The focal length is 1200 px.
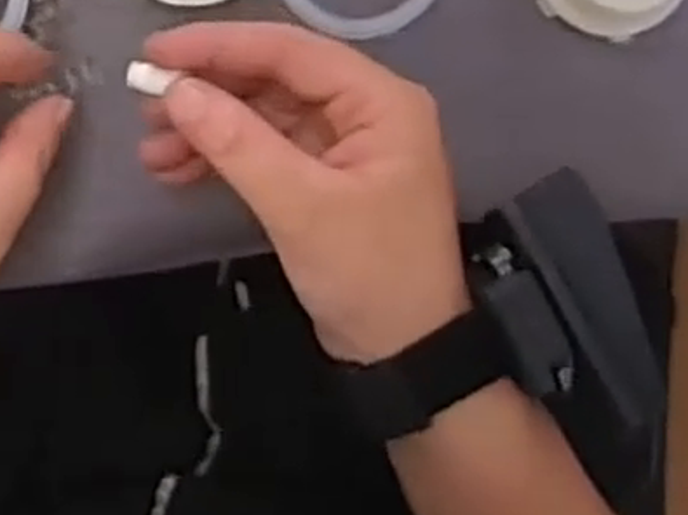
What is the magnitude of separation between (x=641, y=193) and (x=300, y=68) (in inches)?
5.92

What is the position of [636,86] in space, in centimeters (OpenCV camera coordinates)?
(9.9, -5.8, 41.3)

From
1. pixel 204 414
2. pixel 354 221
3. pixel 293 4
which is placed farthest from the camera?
pixel 204 414

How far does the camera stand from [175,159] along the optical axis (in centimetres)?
34.4

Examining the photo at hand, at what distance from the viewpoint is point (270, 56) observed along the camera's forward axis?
328 millimetres

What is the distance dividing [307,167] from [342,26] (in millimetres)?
84

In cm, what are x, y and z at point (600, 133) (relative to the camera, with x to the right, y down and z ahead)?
(8.7, -4.3, 41.5)

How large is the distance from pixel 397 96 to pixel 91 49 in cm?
11.2

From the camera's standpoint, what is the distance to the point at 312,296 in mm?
331

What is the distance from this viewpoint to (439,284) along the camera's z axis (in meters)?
0.33

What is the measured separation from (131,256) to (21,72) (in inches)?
3.17

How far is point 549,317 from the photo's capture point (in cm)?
32.9

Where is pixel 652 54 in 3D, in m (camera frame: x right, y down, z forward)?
(0.103, -0.068, 0.411)

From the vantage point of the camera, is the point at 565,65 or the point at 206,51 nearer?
the point at 206,51

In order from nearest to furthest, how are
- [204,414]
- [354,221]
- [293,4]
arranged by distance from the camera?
[354,221] < [293,4] < [204,414]

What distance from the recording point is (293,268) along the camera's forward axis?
330 mm

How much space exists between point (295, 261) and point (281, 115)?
5.2 cm

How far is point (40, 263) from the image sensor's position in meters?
0.38

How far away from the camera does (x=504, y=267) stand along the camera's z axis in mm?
333

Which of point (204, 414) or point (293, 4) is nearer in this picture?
point (293, 4)

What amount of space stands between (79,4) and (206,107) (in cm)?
8.1

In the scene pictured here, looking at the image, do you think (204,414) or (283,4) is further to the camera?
(204,414)

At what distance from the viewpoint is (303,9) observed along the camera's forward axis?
0.39 m
